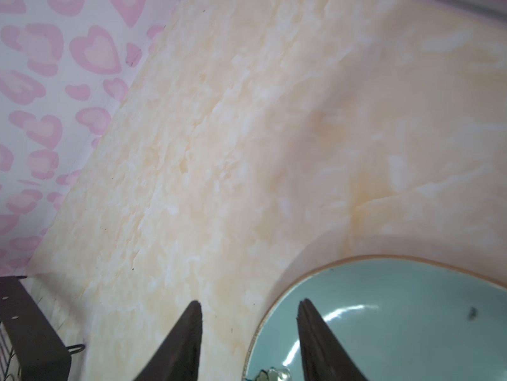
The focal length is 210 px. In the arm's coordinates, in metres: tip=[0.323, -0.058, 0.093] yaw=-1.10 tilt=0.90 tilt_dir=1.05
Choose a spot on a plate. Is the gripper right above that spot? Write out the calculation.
Plate: pixel (421, 320)
Spot straight below the gripper: (297, 291)
Error right in the image ≈ 0.066 m
Error up in the image ≈ -0.010 m
Image right, in the arm's axes = (cos(yaw), sin(yaw)) = (cos(-1.10), sin(-1.10)) = (0.454, -0.891)
Image up, in the arm's axes = (-sin(yaw), cos(yaw)) = (0.891, 0.454)
Move = error right · image right + error up · image up = 0.066 · (0.454, -0.891) + (-0.010) · (0.891, 0.454) = (0.021, -0.063) m
New position = tip + move = (0.323, -0.058) + (0.021, -0.063) = (0.344, -0.121) m
Length of the move = √(0.021² + (-0.063)²) = 0.066 m
Lined up (within 0.02 m)? 0.066 ≥ 0.02, so no
